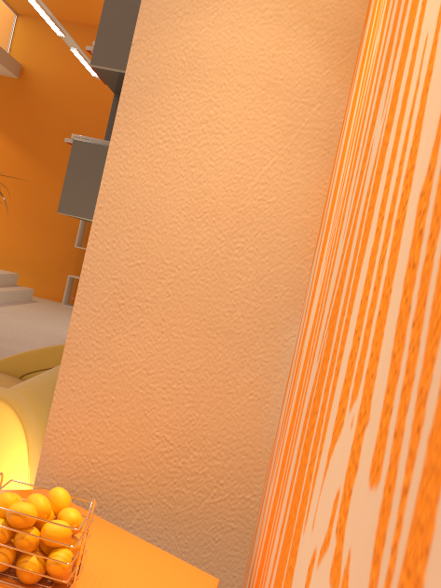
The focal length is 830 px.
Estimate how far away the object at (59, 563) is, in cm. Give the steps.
Edge pixels: (62, 547), (62, 580)
True size ≈ 6.4 cm
Size in the image = 580 - 547 = 33 px
Distance from the camera = focal length · true size / size in the image = 830 · 6.4 / 33 = 161.0 cm
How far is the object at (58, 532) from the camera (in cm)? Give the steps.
Edge pixels: (40, 534), (72, 534)
True size ≈ 6.3 cm
Size in the image = 72 - 40 = 32 px
Distance from the camera = focal length · true size / size in the image = 830 · 6.3 / 32 = 163.4 cm
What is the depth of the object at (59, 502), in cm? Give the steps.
Edge pixels: (53, 487), (63, 508)
True size ≈ 4.9 cm
Size in the image = √((63 - 53)² + (508 - 487)²) = 23 px
Distance from the camera = focal length · true size / size in the image = 830 · 4.9 / 23 = 176.8 cm
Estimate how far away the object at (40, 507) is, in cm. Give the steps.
Edge pixels: (31, 493), (48, 519)
True size ≈ 6.3 cm
Size in the image = √((48 - 31)² + (519 - 493)²) = 31 px
Distance from the camera = focal length · true size / size in the image = 830 · 6.3 / 31 = 168.7 cm
